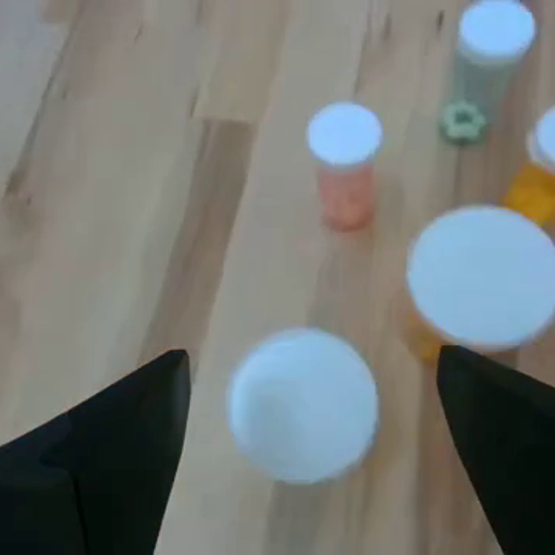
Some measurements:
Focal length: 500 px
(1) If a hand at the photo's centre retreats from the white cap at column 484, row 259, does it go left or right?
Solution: left
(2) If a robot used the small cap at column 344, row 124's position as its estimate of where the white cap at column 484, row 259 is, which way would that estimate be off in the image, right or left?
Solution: left
